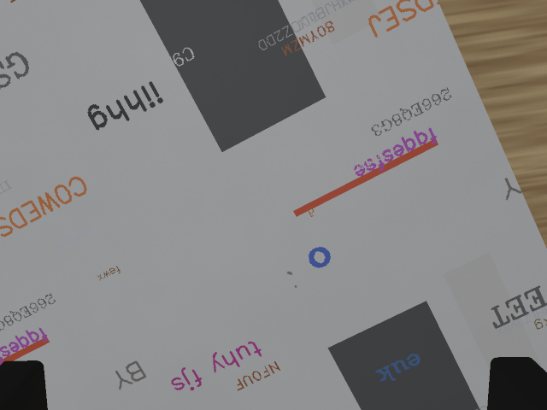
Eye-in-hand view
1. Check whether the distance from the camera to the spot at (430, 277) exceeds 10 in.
no
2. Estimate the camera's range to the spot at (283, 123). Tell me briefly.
Looks like 6.6 in.
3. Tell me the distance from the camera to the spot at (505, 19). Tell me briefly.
Approximately 6.5 in.
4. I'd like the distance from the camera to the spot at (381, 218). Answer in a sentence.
Its depth is about 6.9 in.
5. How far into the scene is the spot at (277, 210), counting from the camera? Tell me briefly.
6.9 in, roughly.
